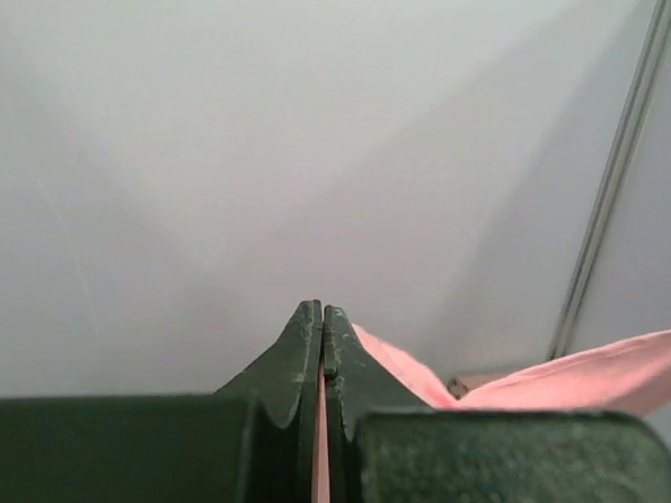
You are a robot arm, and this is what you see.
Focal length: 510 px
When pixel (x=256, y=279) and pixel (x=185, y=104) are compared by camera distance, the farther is pixel (x=256, y=279).
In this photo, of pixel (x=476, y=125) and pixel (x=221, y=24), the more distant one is pixel (x=476, y=125).
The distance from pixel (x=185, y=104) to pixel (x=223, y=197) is 14.5 cm.
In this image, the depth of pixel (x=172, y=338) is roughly 83.3 cm.
